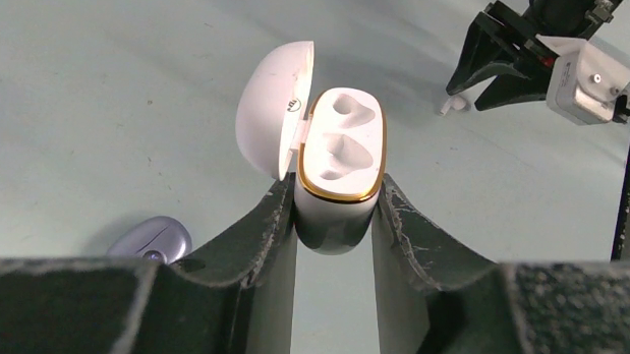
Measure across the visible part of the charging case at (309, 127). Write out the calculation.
Real size ~ 4.9 cm
Edges: (263, 59), (370, 216)
Size in pixels = sqrt((370 - 263)**2 + (216 - 59)**2) = 190 px
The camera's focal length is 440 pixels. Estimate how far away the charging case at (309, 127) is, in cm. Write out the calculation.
Depth = focal length * real size / size in pixels = 440 * 4.9 / 190 = 11.3 cm
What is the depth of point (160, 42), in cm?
43.2
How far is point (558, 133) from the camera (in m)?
0.485
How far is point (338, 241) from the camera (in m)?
0.117
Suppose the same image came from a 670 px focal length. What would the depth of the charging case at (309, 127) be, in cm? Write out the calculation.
Depth = focal length * real size / size in pixels = 670 * 4.9 / 190 = 17.3 cm
